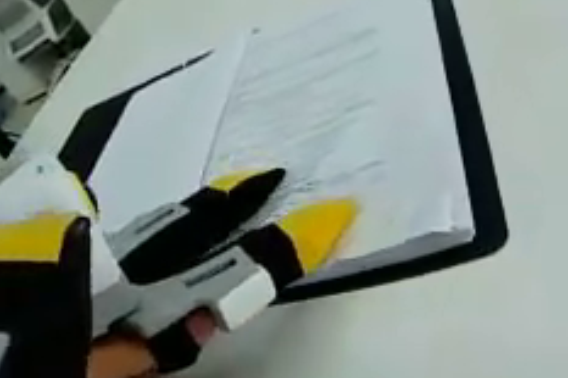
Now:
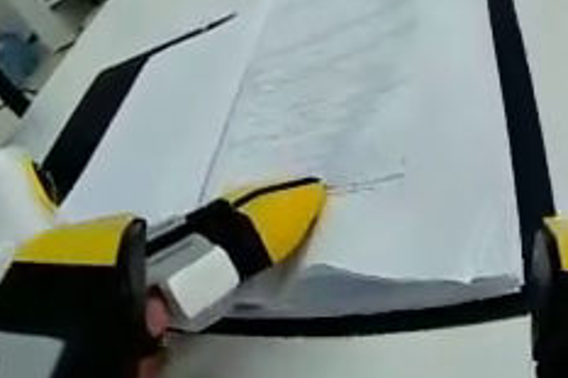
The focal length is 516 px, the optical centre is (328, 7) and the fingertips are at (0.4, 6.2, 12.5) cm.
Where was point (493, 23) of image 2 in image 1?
[443, 47]
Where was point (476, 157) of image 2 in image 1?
[433, 159]
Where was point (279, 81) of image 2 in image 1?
[259, 103]
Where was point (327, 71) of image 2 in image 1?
[303, 93]
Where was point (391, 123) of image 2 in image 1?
[360, 132]
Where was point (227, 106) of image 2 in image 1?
[214, 127]
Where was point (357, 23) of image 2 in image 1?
[325, 52]
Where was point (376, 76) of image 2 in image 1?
[345, 97]
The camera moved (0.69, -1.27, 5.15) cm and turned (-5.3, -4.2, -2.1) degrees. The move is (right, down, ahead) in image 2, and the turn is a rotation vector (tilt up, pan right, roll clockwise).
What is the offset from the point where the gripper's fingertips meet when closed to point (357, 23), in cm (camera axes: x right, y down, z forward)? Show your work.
Same point in image 1: (325, 52)
Lens distortion: small
Corrected for the turn = (325, 52) rotated by (5.3, 4.2, 2.1) degrees = (362, 5)
Parallax in y = 5 - 23 = -18 px
Pixels from centre = 5 - 7 = -2 px
Depth = (focal length * move down - pixels from centre * move ahead) / parallax = (516 * (-1.27) - (-2) * 5.15) / (-18) = (-655.32 - (-10.3)) / (-18) = -645.02 / (-18) = 35.8 cm
Right of the camera = (x - centre x) * depth / focal length = (357 - 328) * 35.8 / 516 = 2.0 cm
Down from the camera = (y - centre y) * depth / focal length = (23 - 7) * 35.8 / 516 = 1.1 cm
Offset = (right, down, depth) - fingertips = (2.0, 1.1, 35.8) - (0.4, 6.2, 12.5) = (1.6, -5.1, 23.3) cm
Would the fingertips close on that exact spot? no
